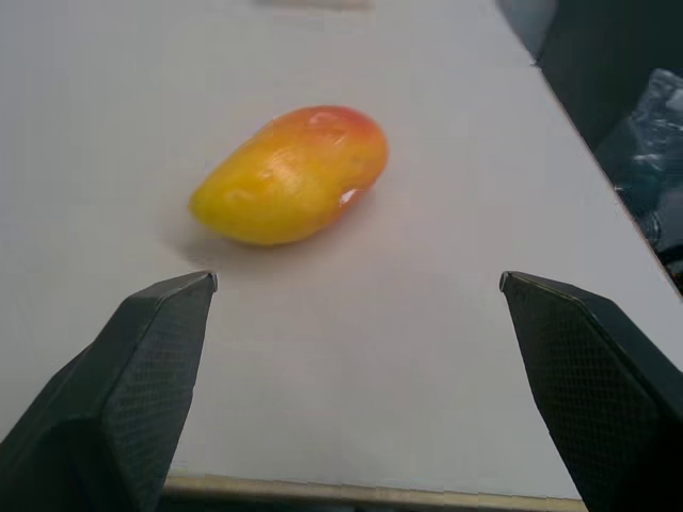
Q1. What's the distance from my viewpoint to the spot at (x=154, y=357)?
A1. Around 0.068 m

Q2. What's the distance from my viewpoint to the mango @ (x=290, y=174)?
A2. Around 0.195 m

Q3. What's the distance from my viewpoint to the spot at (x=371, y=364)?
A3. Around 0.181 m

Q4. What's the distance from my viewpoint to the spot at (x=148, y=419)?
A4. Around 0.066 m

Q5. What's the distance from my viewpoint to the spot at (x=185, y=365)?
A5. Around 0.081 m

